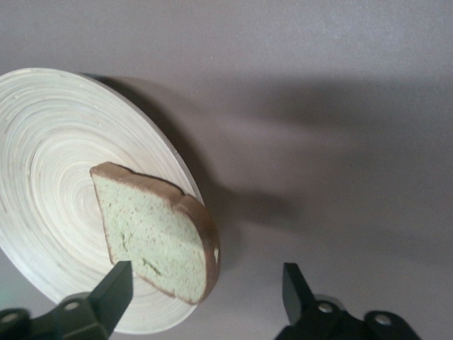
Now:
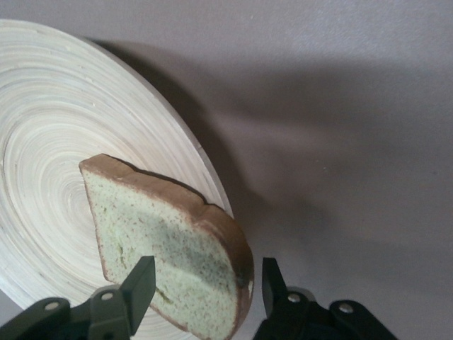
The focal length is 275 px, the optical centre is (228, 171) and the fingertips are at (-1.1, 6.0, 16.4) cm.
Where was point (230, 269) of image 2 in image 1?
[199, 239]
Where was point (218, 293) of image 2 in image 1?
[193, 260]
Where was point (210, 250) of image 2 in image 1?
[184, 226]
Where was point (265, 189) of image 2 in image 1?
[231, 183]
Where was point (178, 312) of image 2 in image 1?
[167, 281]
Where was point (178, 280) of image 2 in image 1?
[165, 254]
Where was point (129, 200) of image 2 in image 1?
[127, 194]
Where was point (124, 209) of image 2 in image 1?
[124, 202]
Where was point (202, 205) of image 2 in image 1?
[179, 195]
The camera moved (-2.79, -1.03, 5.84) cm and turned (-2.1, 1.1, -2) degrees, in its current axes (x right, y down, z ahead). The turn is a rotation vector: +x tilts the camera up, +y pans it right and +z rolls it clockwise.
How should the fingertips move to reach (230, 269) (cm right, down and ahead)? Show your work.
In image 1: (199, 239)
Lens distortion: small
Without the rotation = (199, 239) rotated by (2.1, -1.1, 2) degrees = (192, 227)
Disparity in y = 227 - 269 = -42 px
Pixels from centre = 227 - 171 = 56 px
Depth = (focal length · move down - pixels from centre · move ahead) / disparity = (275 · (-1.03) - 56 · 5.84) / (-42) = (-283.25 - 327.04) / (-42) = -610.29 / (-42) = 14.5 cm
Right of the camera = (x - centre x) · depth / focal length = (230 - 228) · 14.5 / 275 = 0.1 cm
Down from the camera = (y - centre y) · depth / focal length = (269 - 171) · 14.5 / 275 = 5.2 cm
From the fingertips = (right, down, depth) - fingertips = (0.1, 5.2, 14.5) - (-1.1, 6.0, 16.4) = (1.2, -0.8, -1.9) cm
Between the fingers? yes
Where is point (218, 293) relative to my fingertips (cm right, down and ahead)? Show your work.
In image 1: (193, 260)
Lens distortion: small
Without the rotation = (193, 260) rotated by (2.1, -1.1, 2) degrees = (185, 248)
Disparity in y = 248 - 293 = -45 px
Pixels from centre = 248 - 171 = 77 px
Depth = (focal length · move down - pixels from centre · move ahead) / disparity = (275 · (-1.03) - 77 · 5.84) / (-45) = (-283.25 - 449.68) / (-45) = -732.93 / (-45) = 16.3 cm
Right of the camera = (x - centre x) · depth / focal length = (218 - 228) · 16.3 / 275 = -0.6 cm
Down from the camera = (y - centre y) · depth / focal length = (293 - 171) · 16.3 / 275 = 7.2 cm
From the fingertips = (right, down, depth) - fingertips = (-0.6, 7.2, 16.3) - (-1.1, 6.0, 16.4) = (0.5, 1.2, -0.1) cm
Between the fingers? maybe
